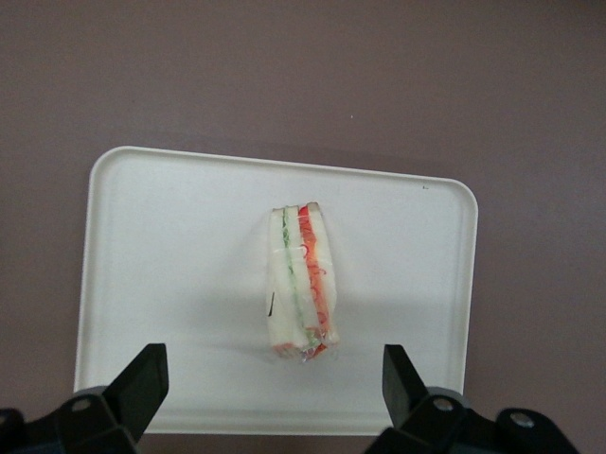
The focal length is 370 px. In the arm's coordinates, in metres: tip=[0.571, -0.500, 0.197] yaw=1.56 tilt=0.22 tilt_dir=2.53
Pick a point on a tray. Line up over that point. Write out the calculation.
Tray: at (169, 246)
Going straight down, the gripper lands at: (268, 293)
Error right in the image ~ -0.090 m
Error up in the image ~ 0.043 m
Image right, in the arm's axes = (cos(yaw), sin(yaw)) = (cos(1.56), sin(1.56)) = (0.011, 1.000)
Image up, in the arm's axes = (-sin(yaw), cos(yaw)) = (-1.000, 0.011)
Move = error right * image right + error up * image up = -0.090 * (0.011, 1.000) + 0.043 * (-1.000, 0.011) = (-0.044, -0.090) m
New position = tip + move = (0.571, -0.500) + (-0.044, -0.090) = (0.527, -0.590) m
Distance to move = sqrt((-0.044)**2 + (-0.090)**2) = 0.100 m
Lined up to begin with (within 0.02 m)? 0.100 >= 0.02, so no
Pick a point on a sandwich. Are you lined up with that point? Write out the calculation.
Sandwich: at (301, 284)
Going straight down, the gripper lands at: (268, 293)
Error right in the image ~ 0.026 m
Error up in the image ~ 0.012 m
Image right, in the arm's axes = (cos(yaw), sin(yaw)) = (cos(1.56), sin(1.56)) = (0.011, 1.000)
Image up, in the arm's axes = (-sin(yaw), cos(yaw)) = (-1.000, 0.011)
Move = error right * image right + error up * image up = 0.026 * (0.011, 1.000) + 0.012 * (-1.000, 0.011) = (-0.012, 0.026) m
New position = tip + move = (0.571, -0.500) + (-0.012, 0.026) = (0.559, -0.474) m
Distance to move = sqrt((-0.012)**2 + 0.026**2) = 0.029 m
Lined up (within 0.02 m)? 0.029 >= 0.02, so no
